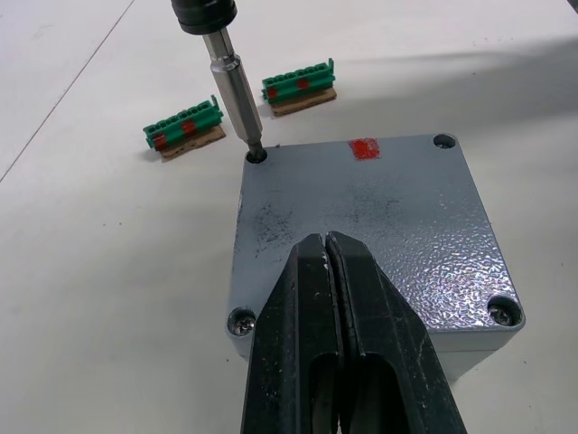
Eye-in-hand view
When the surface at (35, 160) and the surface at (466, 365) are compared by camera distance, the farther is the surface at (35, 160).
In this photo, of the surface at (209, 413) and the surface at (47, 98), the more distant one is the surface at (47, 98).
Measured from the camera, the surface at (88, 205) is 212 millimeters away.
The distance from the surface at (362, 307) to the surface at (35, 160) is 268 millimeters.
